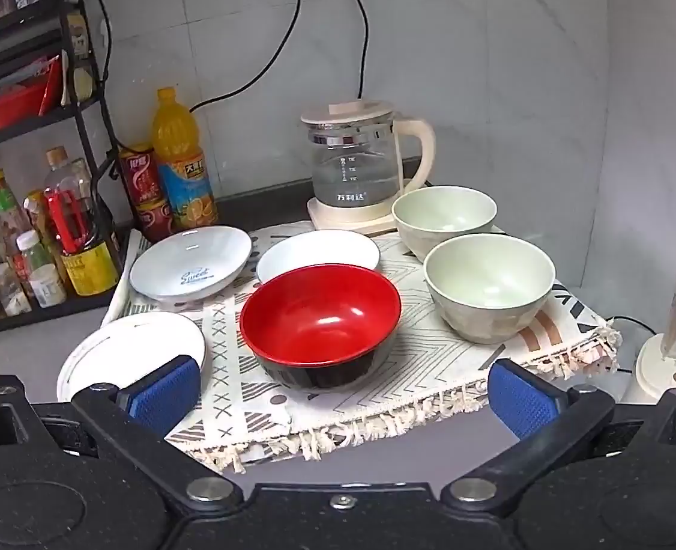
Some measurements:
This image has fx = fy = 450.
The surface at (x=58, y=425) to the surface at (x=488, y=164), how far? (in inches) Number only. 38.7
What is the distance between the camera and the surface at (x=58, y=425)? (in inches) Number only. 3.1
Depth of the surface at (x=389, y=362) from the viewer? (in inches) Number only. 18.7
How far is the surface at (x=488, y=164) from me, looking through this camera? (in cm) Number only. 93.3
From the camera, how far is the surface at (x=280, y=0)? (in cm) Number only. 65.4
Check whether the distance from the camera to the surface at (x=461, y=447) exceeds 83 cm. No.
